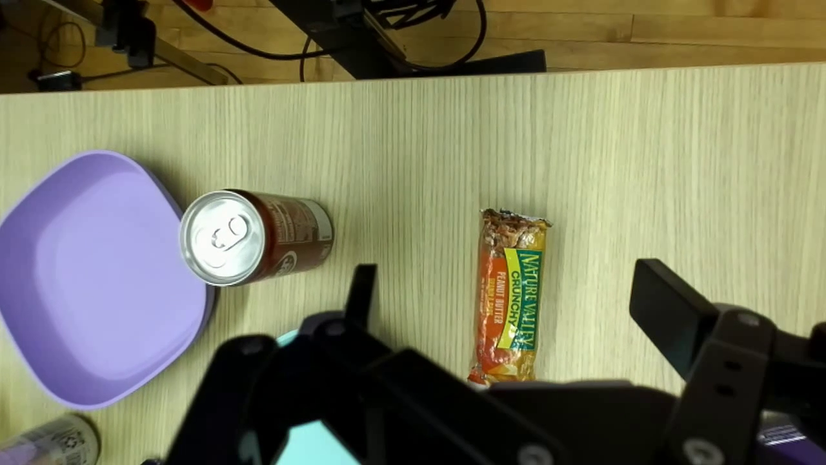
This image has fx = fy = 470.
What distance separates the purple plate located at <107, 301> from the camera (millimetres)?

400 millimetres.

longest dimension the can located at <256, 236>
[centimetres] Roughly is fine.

10 centimetres.

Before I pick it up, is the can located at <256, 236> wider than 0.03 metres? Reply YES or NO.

YES.

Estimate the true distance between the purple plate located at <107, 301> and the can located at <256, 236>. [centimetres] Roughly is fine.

23 centimetres.

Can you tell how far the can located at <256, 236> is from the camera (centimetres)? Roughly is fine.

26 centimetres.

